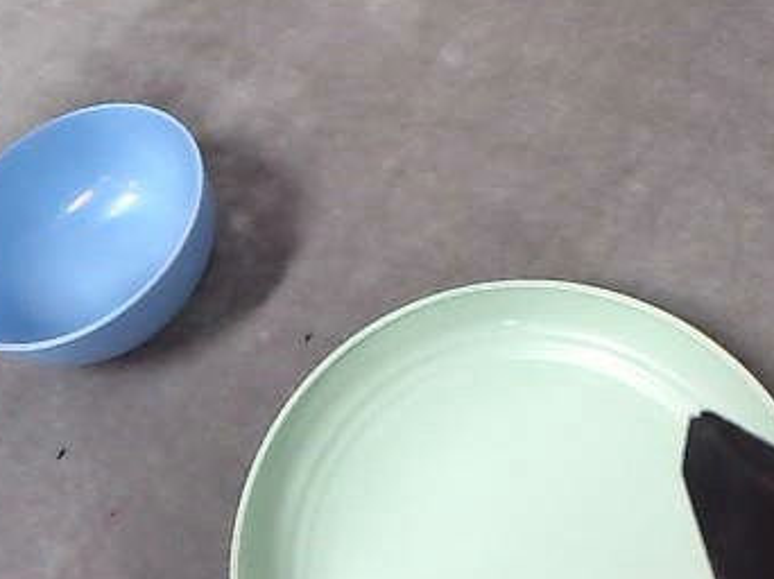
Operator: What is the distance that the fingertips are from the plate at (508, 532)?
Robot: 267 mm
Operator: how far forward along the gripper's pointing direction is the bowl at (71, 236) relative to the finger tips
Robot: 373 mm
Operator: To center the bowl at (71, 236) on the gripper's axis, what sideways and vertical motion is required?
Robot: 122 mm to the left, 132 mm down
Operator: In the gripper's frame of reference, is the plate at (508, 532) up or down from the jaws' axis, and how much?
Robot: 170 mm down
